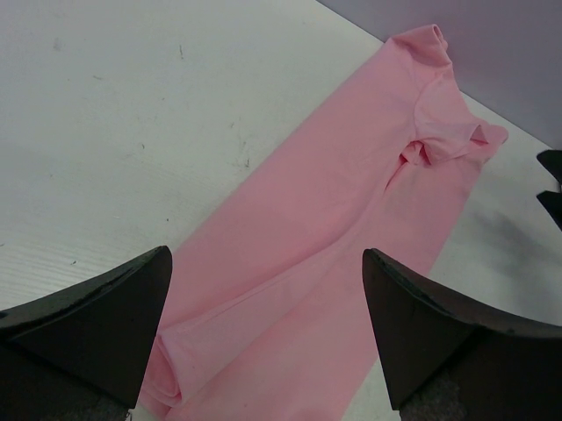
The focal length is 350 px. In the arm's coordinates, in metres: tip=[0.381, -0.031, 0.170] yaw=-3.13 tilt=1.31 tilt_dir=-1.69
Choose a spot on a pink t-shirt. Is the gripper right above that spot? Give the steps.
Pink t-shirt: pixel (351, 229)
Going straight down, the gripper lands at: (191, 300)
Offset right in the image ≈ 0.159 m
Offset up in the image ≈ 0.086 m
Image right, in the arm's axes = (cos(yaw), sin(yaw)) = (cos(-3.13), sin(-3.13)) = (-1.000, -0.012)
Image up, in the arm's axes = (-sin(yaw), cos(yaw)) = (0.012, -1.000)
Move = offset right · image right + offset up · image up = 0.159 · (-1.000, -0.012) + 0.086 · (0.012, -1.000) = (-0.158, -0.088) m
New position = tip + move = (0.381, -0.031) + (-0.158, -0.088) = (0.223, -0.119) m
Distance to move = √((-0.158)² + (-0.088)²) = 0.181 m
Lined up (within 0.02 m)? 0.181 ≥ 0.02, so no
